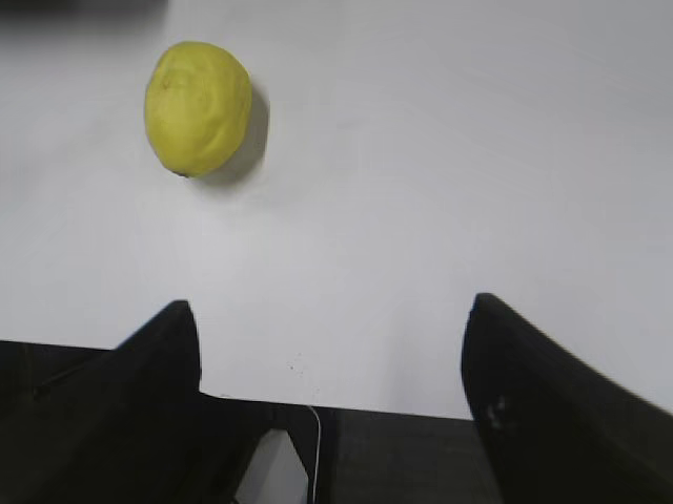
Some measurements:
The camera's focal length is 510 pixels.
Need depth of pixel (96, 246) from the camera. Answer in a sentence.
Pixel (96, 246) sits 349 mm from the camera.
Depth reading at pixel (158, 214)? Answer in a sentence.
The depth of pixel (158, 214) is 349 mm.
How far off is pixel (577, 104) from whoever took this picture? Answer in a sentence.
The range from the camera to pixel (577, 104) is 343 mm.
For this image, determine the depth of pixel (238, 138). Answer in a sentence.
In camera coordinates, pixel (238, 138) has a depth of 321 mm.
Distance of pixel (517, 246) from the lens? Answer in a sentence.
The distance between the lens and pixel (517, 246) is 336 mm.
